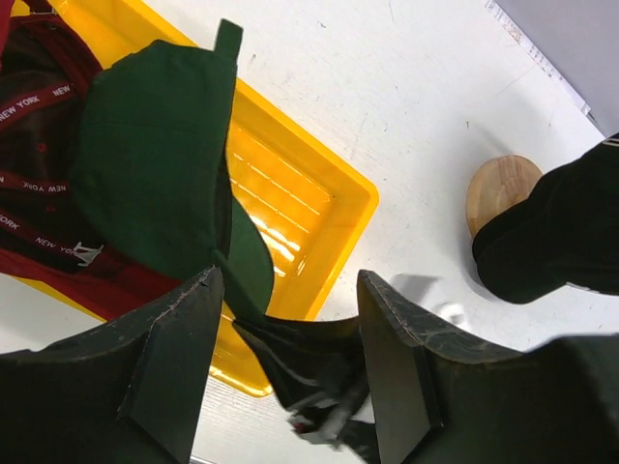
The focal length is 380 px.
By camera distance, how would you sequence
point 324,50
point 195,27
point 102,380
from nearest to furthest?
point 102,380
point 195,27
point 324,50

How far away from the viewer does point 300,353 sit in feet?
0.793

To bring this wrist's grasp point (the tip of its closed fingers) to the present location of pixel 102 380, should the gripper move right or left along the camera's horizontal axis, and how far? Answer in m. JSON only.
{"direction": "left", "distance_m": 0.028}

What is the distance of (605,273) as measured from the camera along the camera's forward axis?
39.9 cm

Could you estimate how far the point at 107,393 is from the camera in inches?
2.53

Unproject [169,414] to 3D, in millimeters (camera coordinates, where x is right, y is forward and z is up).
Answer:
(-33, 93, -44)

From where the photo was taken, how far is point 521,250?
46.0cm

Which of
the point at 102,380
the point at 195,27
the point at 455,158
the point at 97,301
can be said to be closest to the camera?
the point at 102,380

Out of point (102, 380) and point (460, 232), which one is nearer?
point (102, 380)

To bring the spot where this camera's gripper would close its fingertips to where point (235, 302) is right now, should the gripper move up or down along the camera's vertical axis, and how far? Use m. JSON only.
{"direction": "down", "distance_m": 0.032}

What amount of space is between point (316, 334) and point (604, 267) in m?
0.339

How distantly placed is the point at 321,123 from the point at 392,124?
0.101m

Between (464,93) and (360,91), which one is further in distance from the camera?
(464,93)

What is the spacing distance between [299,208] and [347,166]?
0.078 meters

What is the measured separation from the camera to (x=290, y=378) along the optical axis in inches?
10.28

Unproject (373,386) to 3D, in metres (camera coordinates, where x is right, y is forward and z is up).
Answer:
(0.022, 0.116, -0.046)

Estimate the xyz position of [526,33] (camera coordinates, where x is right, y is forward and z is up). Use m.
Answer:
(0.355, 0.594, 0.320)

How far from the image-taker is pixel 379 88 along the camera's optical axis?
48.4 cm

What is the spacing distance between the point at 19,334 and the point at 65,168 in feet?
0.515

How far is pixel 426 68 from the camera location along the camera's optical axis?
513 mm

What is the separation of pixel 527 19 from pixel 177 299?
697 mm

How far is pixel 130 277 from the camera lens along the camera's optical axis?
0.315 m

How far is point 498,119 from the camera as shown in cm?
56.3

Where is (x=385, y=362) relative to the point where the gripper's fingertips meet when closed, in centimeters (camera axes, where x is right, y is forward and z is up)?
(2.7, -5.0, -1.6)

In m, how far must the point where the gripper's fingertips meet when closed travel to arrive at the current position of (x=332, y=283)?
0.246

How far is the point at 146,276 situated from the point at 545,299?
0.594m
